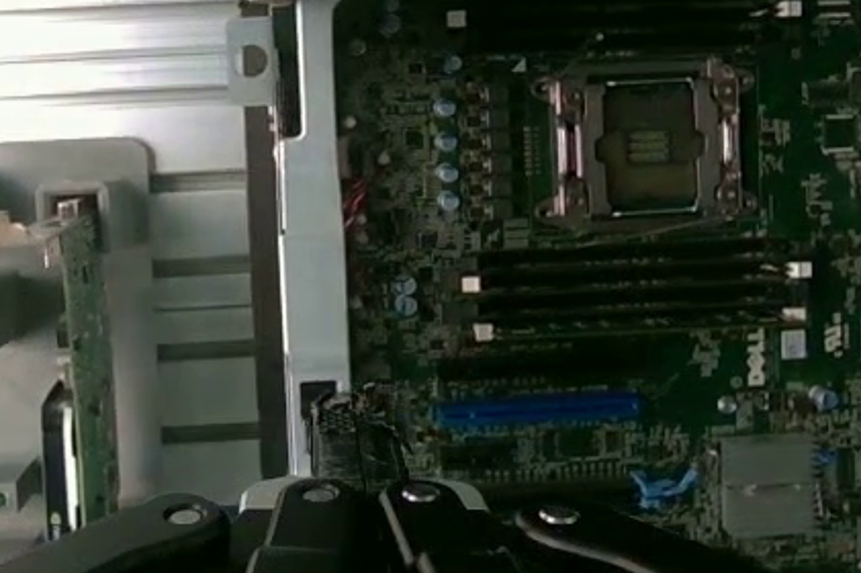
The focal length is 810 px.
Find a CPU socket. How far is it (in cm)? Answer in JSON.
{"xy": [649, 129], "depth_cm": 36.1}
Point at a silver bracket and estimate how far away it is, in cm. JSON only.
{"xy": [252, 62], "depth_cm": 22.4}
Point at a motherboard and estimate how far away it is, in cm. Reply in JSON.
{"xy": [643, 181], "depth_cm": 36.1}
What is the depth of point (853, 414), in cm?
37.2
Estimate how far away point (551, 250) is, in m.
0.360
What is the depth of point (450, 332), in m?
0.364
